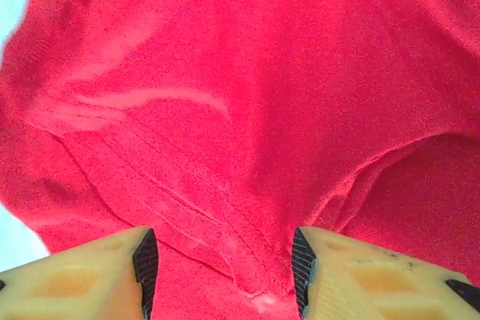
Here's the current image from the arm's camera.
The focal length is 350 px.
Input: How much more must the gripper move forward for its fingers to be level with the wrinkled cloth at (234,71) (centimeters)? Reply in plain English.
Output: About 8 cm.
Input: Looking at this wrist-camera photo, should the end effector go up or down to be pointed right at the wrinkled cloth at (234,71)? Reply in plain English.
Output: Nudge it up.
